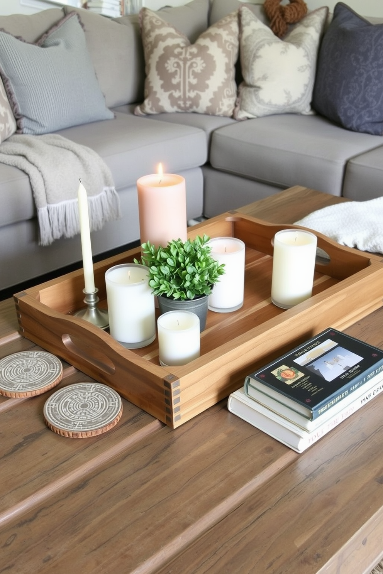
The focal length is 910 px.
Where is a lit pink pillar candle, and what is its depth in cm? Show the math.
Location: (162, 208)
Opposite edges: (160, 163), (163, 246)
Size in pixels = √((163 - 160)² + (246 - 163)²) = 83 px
Actual size ≈ 13.6 cm
Depth = focal length · actual size / size in pixels = 910 · 13.6 / 83 = 149.1 cm
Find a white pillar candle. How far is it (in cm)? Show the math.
Location: (85, 239)
Opposite edges: (80, 182), (90, 292)
Size in pixels = √((90 - 80)² + (292 - 182)²) = 110 px
Actual size ≈ 17.9 cm
Depth = focal length · actual size / size in pixels = 910 · 17.9 / 110 = 148.1 cm
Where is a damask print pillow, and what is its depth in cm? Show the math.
Location: (278, 65)
Opposite edges: (256, 117), (313, 10)
Size in pixels = √((313 - 256)² + (117 - 10)²) = 121 px
Actual size ≈ 39.5 cm
Depth = focal length · actual size / size in pixels = 910 · 39.5 / 121 = 297.1 cm
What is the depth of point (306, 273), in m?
1.55
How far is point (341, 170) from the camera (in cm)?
255.0
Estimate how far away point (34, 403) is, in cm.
136.7
